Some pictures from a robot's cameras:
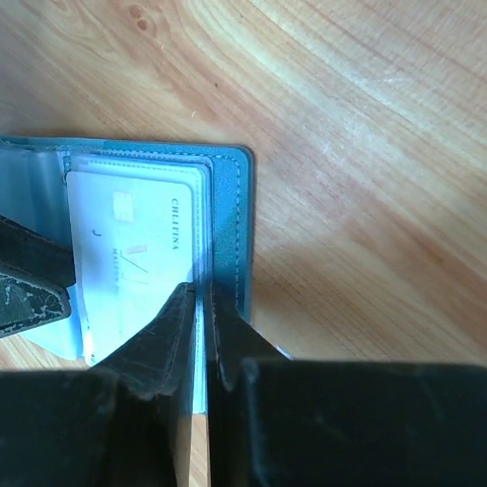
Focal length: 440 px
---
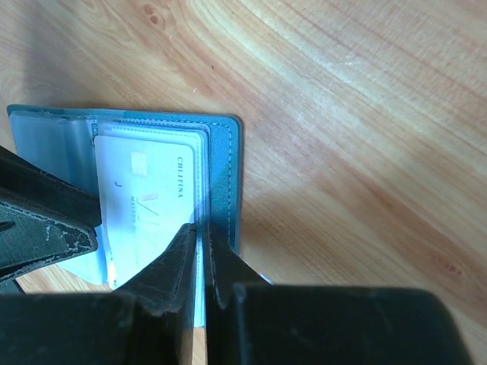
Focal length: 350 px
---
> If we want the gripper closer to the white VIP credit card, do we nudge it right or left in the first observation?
Left
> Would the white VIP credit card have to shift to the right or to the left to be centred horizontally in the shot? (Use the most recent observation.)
Right
